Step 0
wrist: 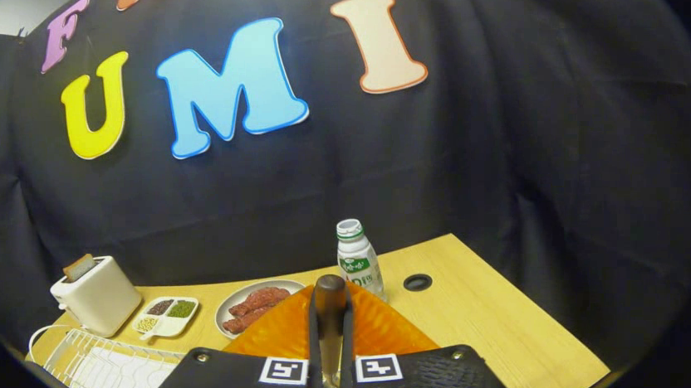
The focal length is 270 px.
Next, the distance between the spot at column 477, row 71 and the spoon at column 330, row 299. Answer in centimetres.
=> 65.9 cm
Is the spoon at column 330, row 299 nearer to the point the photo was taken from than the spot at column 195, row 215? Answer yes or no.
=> Yes
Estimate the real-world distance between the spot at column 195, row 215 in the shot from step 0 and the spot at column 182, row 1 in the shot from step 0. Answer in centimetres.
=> 67.4 cm
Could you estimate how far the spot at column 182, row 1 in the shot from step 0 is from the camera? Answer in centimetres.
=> 44.0 cm
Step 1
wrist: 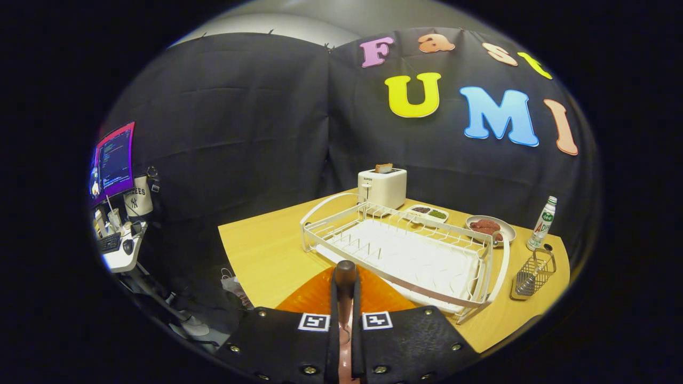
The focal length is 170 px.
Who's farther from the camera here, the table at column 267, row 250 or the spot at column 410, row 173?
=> The spot at column 410, row 173
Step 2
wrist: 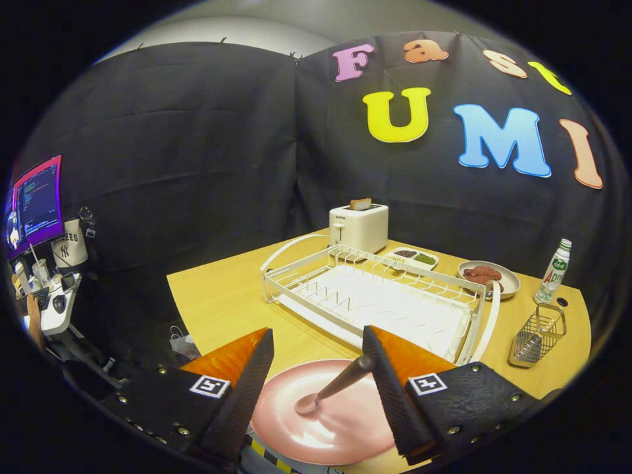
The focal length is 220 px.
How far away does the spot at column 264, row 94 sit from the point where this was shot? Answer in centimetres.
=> 88.6 cm
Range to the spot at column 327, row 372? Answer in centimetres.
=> 22.2 cm
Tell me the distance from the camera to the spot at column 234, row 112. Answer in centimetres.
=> 82.1 cm
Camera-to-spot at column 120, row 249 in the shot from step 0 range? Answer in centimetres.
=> 60.2 cm
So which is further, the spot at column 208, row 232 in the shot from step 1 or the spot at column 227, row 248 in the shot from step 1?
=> The spot at column 208, row 232 in the shot from step 1
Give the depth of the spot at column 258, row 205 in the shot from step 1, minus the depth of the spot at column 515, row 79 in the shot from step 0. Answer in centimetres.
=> 40.3 cm
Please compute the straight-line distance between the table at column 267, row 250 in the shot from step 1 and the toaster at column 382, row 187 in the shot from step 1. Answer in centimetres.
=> 41.5 cm
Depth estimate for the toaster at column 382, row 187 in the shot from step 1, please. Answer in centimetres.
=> 57.6 cm
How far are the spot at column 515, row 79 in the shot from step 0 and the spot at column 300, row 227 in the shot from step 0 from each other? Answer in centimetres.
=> 64.8 cm
